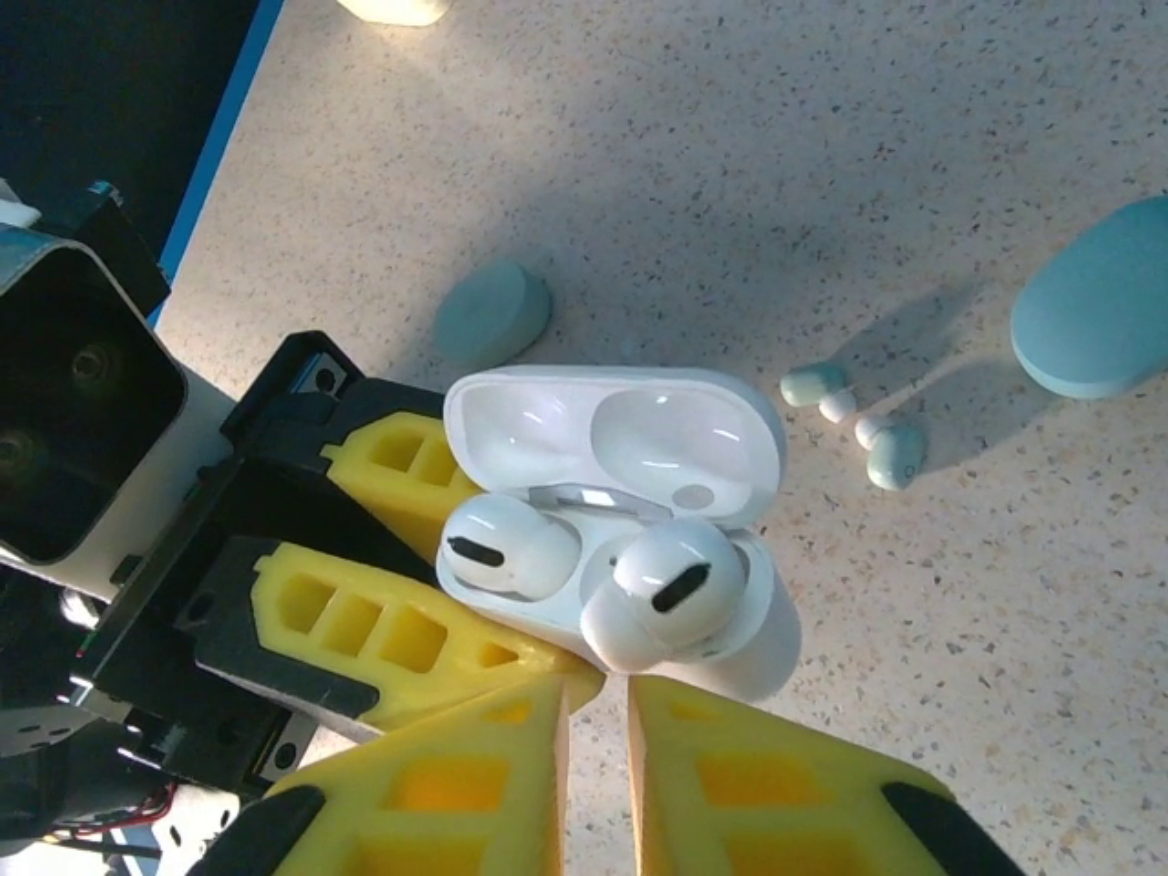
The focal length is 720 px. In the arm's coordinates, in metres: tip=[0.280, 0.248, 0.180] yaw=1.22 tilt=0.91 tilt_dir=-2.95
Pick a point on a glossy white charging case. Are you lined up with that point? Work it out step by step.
Glossy white charging case: at (617, 451)
Where the gripper would land if lowered vertically: (887, 674)
Gap right in the image ≈ 0.001 m
Gap up in the image ≈ 0.035 m
Image right, in the arm's axes = (cos(yaw), sin(yaw)) = (cos(1.22), sin(1.22)) = (0.344, 0.939)
Image up, in the arm's axes = (-sin(yaw), cos(yaw)) = (-0.939, 0.344)
Move = gap right × image right + gap up × image up = 0.001 × (0.344, 0.939) + 0.035 × (-0.939, 0.344) = (-0.033, 0.013) m
Goal = tip + move = (0.280, 0.248) + (-0.033, 0.013) = (0.247, 0.261) m
Length of the move = √((-0.033)² + 0.013²) = 0.035 m
Lined up (within 0.02 m)? 0.035 ≥ 0.02, so no
